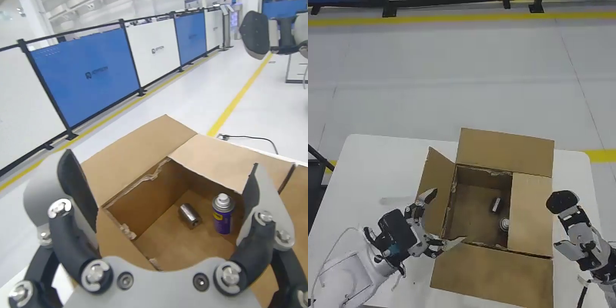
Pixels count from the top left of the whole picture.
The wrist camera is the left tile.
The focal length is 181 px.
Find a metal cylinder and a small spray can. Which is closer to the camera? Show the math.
Metal cylinder: at (189, 216), depth ≈ 43.3 cm
Small spray can: at (223, 216), depth ≈ 35.9 cm
Depths: 35.9 < 43.3
Answer: small spray can
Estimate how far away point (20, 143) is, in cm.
189.8
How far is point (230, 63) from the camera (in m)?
3.804
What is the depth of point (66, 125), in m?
2.261
